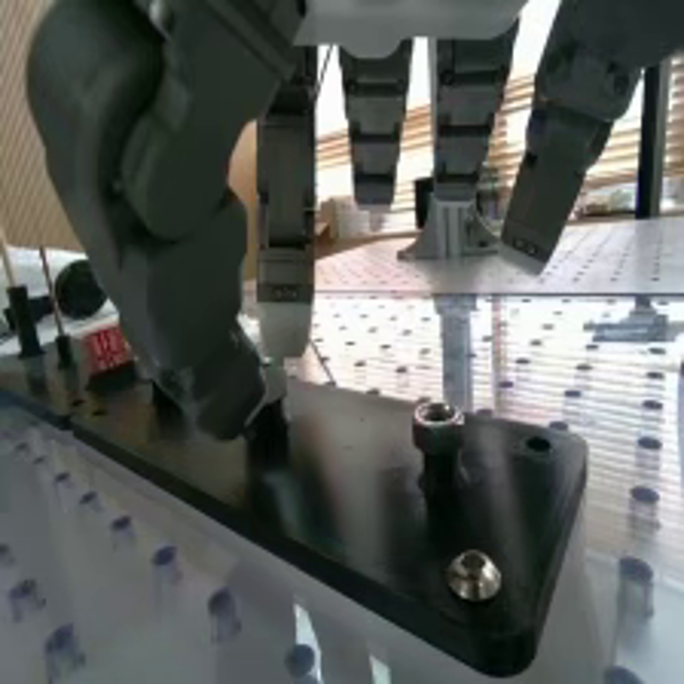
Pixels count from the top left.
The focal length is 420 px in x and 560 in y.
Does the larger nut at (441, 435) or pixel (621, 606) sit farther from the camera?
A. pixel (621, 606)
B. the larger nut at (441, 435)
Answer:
B
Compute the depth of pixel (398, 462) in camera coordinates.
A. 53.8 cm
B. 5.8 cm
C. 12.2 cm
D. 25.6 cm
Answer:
C
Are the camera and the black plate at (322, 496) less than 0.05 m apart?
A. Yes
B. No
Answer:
B
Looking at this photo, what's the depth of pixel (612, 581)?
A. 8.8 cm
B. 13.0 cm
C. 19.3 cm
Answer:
A
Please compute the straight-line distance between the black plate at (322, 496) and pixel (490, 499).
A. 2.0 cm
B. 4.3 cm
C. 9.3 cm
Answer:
B
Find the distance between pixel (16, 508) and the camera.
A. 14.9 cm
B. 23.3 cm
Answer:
A
